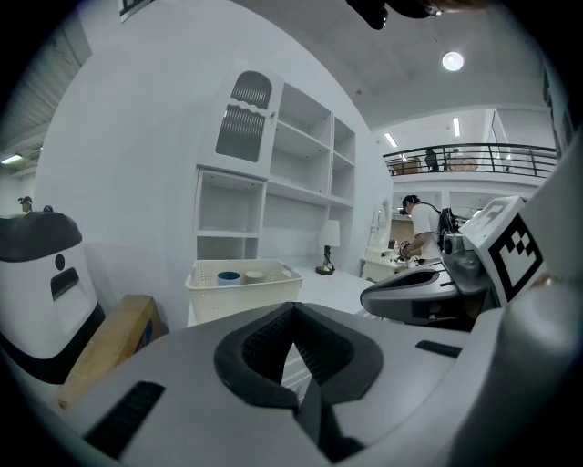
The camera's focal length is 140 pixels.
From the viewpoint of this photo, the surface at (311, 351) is 79 mm away.
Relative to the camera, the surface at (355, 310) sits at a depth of 496 mm.
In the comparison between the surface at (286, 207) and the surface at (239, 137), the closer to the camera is the surface at (239, 137).
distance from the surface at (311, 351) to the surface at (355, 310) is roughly 536 mm
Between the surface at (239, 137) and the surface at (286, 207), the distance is 543 mm.
